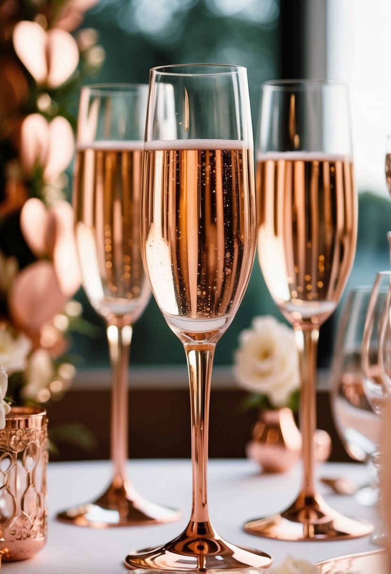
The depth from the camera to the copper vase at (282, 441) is 83 cm.
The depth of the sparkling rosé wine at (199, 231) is 58 cm.
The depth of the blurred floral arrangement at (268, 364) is 85 cm.
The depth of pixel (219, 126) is 59 cm.
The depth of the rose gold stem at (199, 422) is 59 cm.
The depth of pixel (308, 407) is 70 cm.
